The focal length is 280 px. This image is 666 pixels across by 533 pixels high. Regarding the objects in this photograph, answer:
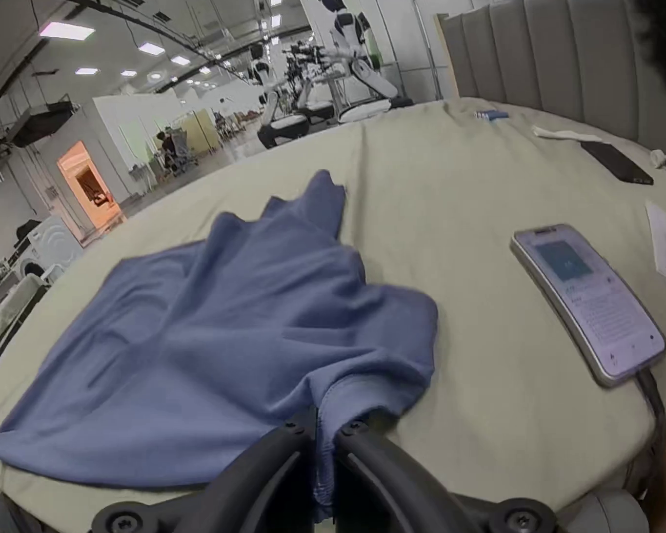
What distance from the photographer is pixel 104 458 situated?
0.111 m

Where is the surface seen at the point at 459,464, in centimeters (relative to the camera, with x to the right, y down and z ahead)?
(6.5, 9.6, 10.5)

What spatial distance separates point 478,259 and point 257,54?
421.4 cm

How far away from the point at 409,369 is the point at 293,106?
5.317 metres

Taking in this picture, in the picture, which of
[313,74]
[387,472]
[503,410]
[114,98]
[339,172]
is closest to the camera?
[387,472]

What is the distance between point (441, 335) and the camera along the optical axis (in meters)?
0.168

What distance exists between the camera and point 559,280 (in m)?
0.161

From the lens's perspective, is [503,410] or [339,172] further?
[339,172]

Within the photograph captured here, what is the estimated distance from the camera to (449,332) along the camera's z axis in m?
0.168

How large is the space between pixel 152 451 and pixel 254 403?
0.245 feet

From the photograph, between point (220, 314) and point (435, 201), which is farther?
point (435, 201)

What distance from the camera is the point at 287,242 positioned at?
0.916 feet

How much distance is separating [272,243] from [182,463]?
0.727 feet

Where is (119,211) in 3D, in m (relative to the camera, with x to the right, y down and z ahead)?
(-5.574, -1.601, 5.848)

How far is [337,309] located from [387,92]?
2.699 meters

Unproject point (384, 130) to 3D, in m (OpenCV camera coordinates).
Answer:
(0.137, -0.363, 0.682)

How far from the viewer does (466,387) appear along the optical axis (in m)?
0.136

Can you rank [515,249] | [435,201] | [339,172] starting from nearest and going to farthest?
[515,249]
[435,201]
[339,172]

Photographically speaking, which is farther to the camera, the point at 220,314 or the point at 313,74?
the point at 313,74

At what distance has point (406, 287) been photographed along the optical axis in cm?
21.2

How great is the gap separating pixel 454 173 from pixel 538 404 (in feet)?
1.068

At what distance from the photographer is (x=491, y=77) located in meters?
0.694

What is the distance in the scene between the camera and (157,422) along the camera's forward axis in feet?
0.431
